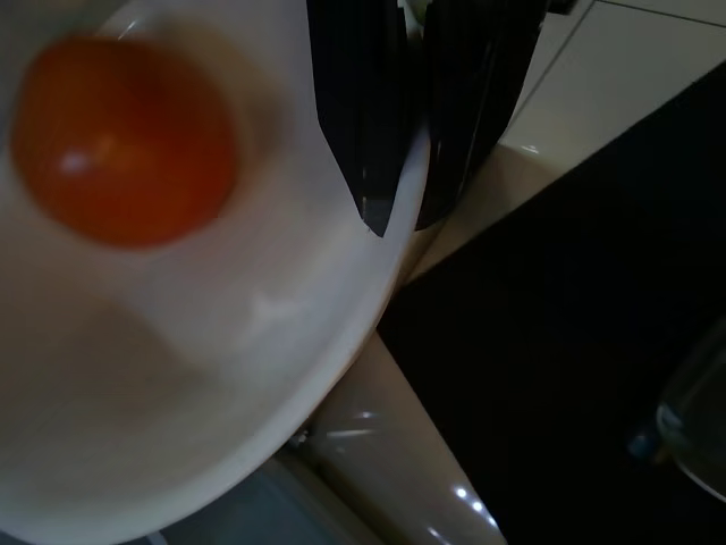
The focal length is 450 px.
Input: Compute the depth of the orange fruit @ (124, 137) in camera coordinates.
Output: 10.5 cm
Input: Where along the depth axis is the spot at (559, 179), counting from the camera?
Output: 64.6 cm
Input: Of the spot at (535, 189) and the spot at (313, 275), which is a longer way from the camera?
Output: the spot at (535, 189)
Input: How do the spot at (430, 241) and the spot at (111, 182) compare, which is closer to the camera?
Output: the spot at (111, 182)
Input: Out of the spot at (437, 453) and the spot at (226, 363), which is closer in?
Output: the spot at (226, 363)
Input: What's the 3D distance the spot at (226, 363) to the orange fruit @ (124, 137)?
Output: 6.2 cm
